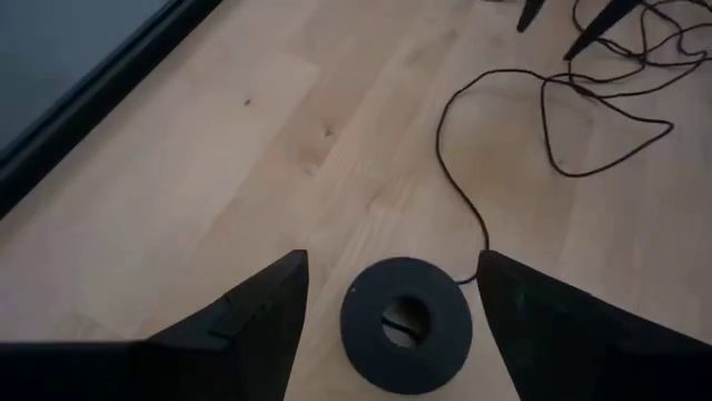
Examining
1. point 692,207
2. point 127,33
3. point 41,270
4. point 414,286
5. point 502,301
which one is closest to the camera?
point 502,301

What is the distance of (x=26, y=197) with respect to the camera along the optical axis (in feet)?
0.811

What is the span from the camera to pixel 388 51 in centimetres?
31.3

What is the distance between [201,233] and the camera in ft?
0.782

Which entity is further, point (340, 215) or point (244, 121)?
point (244, 121)

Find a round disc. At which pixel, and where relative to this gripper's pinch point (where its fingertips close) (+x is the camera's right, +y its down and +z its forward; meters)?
(367, 345), offset (-0.005, 0.054, 0.074)

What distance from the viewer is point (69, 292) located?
220mm

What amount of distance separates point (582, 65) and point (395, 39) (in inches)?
6.52

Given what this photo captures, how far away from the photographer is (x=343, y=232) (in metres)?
0.241

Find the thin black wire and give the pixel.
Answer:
(439,156)

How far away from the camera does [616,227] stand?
0.816ft

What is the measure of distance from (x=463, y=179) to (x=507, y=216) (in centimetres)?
4.0

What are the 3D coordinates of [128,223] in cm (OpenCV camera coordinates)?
(-15.5, 1.3, 24.0)

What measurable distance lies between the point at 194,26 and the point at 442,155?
0.813 feet

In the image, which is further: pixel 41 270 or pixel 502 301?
pixel 41 270

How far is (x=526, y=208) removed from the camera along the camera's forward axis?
0.828 ft

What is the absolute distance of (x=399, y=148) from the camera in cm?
27.1

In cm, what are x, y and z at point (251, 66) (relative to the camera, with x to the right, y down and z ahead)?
(-9.0, -11.6, 30.3)

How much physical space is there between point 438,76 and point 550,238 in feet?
0.514
